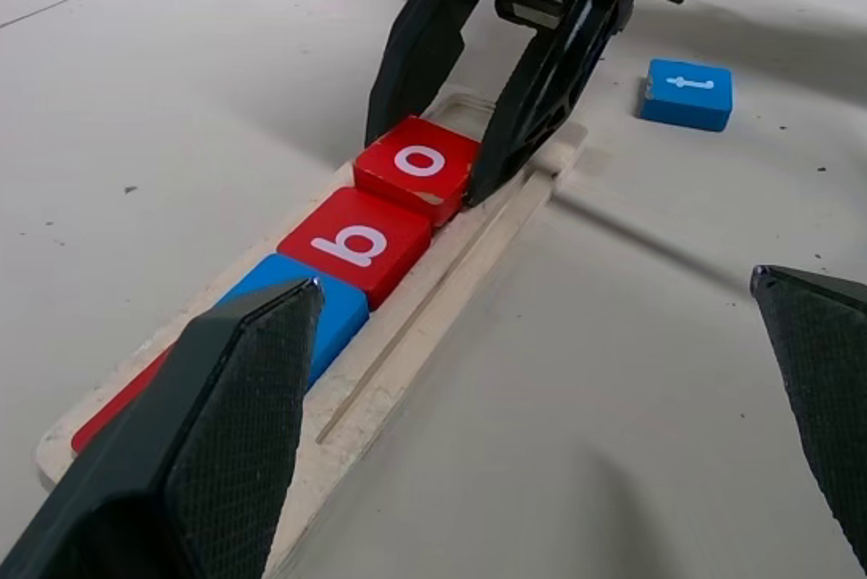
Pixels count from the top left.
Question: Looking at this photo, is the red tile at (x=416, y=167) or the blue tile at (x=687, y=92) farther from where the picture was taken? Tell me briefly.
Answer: the blue tile

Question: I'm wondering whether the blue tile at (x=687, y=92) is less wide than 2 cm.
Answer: No

